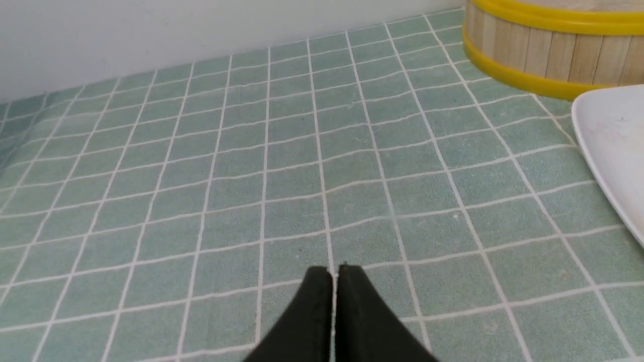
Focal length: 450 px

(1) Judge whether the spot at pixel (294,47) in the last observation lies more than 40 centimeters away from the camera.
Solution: yep
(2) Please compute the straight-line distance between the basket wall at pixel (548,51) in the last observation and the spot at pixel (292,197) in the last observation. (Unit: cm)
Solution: 23.7 centimeters
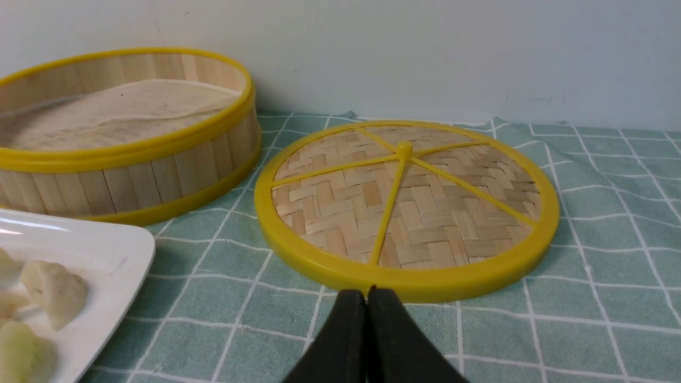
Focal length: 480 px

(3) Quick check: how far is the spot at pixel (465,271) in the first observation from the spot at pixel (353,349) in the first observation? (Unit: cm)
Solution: 21.1 centimeters
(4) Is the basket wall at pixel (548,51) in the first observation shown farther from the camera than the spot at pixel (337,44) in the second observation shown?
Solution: nope
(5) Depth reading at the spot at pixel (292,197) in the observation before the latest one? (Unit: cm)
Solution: 35.1 centimeters
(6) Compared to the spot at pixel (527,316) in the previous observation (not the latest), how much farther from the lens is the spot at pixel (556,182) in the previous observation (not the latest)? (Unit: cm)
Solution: 6.8 centimeters
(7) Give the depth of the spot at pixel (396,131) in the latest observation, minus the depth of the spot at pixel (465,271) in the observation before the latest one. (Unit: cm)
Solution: 21.9 centimeters
